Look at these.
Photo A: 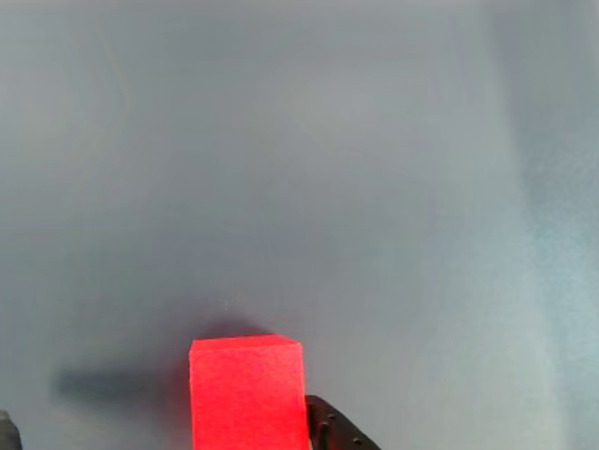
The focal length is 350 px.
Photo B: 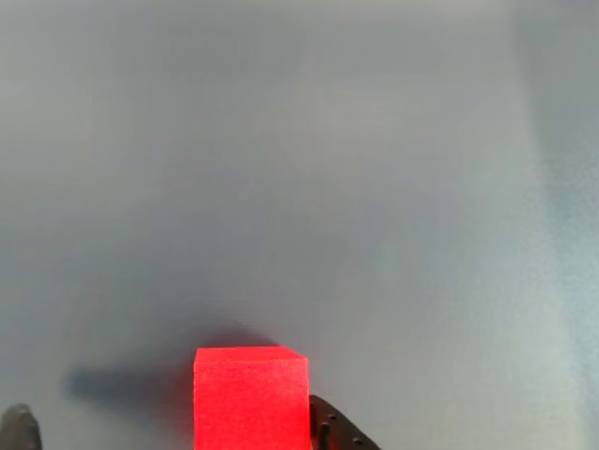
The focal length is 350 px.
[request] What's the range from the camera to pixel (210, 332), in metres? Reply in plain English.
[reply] Its depth is about 0.128 meters.
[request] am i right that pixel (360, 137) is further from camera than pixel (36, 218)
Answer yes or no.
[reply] yes
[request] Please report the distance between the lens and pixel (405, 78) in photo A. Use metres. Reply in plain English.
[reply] Pixel (405, 78) in photo A sits about 0.181 meters away.
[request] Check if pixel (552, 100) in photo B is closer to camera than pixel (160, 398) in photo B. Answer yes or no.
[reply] no
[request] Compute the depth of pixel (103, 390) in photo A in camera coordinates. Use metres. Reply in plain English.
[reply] About 0.118 meters.
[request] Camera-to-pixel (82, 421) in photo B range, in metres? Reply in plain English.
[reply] Roughly 0.111 meters from the viewpoint.
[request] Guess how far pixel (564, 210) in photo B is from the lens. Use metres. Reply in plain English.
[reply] Around 0.173 meters.
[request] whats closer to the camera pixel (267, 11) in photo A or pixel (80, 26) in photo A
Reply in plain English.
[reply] Should be pixel (80, 26) in photo A.
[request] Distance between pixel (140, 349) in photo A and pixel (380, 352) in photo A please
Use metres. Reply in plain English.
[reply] That's roughly 0.098 meters.
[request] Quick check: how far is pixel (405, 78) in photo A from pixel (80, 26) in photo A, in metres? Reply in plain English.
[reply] Best guess: 0.145 meters.
